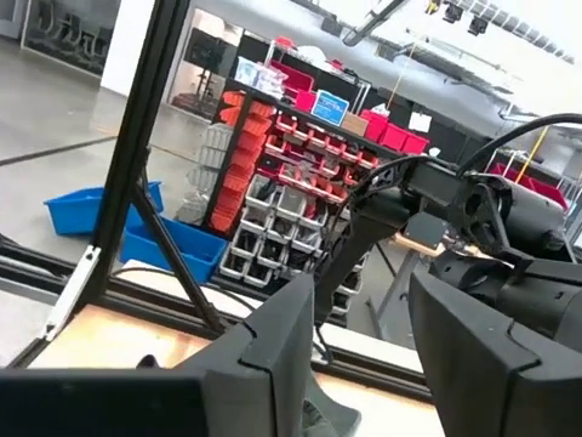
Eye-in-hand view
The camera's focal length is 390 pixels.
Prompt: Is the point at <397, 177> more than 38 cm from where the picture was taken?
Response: yes

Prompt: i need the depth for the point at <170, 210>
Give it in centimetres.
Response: Maybe 308.2 cm.

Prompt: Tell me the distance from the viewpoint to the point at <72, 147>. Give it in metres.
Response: Its depth is about 3.944 m.

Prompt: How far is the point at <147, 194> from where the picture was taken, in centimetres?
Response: 66.0 cm.

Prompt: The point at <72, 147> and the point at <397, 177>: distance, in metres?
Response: About 4.173 m.

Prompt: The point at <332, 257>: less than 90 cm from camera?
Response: yes

